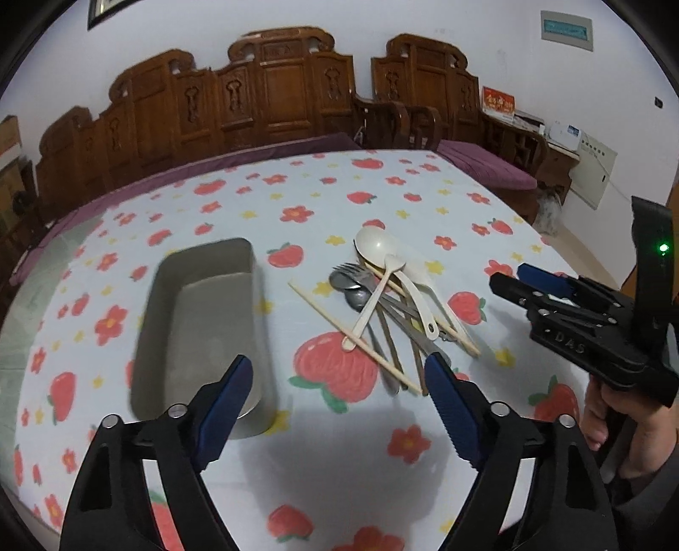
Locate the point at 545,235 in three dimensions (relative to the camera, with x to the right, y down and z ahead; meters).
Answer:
(1.372, -0.352, 1.305)

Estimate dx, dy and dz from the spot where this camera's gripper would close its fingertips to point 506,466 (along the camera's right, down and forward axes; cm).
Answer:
(4.4, 1.2, -8.5)

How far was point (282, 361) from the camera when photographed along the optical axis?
239 mm

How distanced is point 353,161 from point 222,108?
890mm

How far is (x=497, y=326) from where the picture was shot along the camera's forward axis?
263mm

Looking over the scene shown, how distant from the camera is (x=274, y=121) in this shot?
1.05 m

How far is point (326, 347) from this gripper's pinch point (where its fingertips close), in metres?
0.12

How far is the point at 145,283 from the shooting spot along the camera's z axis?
12.26 inches

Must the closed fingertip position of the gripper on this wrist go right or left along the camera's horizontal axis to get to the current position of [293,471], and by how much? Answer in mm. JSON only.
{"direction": "left", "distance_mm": 36}

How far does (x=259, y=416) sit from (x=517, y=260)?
41.1 centimetres

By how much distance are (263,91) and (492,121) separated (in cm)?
125.5

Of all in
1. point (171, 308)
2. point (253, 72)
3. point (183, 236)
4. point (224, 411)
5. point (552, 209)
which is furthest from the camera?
point (552, 209)

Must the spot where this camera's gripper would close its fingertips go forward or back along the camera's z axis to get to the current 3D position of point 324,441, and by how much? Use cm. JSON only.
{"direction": "forward", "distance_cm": 5.7}

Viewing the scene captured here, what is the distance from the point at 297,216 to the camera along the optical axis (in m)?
0.41

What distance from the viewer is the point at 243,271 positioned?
31.3 centimetres

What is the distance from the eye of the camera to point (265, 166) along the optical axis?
1.928ft

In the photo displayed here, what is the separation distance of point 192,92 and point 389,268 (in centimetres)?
133.7

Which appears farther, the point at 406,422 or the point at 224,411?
the point at 406,422

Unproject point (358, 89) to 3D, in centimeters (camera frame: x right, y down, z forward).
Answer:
(10.4, -105.2, 108.4)

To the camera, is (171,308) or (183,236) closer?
(171,308)

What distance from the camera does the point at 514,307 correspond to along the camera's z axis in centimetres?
28.1

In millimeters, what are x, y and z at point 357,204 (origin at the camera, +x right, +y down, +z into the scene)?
(31, -147, 440)

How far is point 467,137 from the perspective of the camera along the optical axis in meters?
1.25

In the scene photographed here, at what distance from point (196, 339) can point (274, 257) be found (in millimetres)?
151

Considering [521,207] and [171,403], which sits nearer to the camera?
[171,403]

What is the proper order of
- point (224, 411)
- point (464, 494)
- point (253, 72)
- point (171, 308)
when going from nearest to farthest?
point (224, 411), point (464, 494), point (171, 308), point (253, 72)

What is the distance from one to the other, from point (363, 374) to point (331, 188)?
0.38 meters
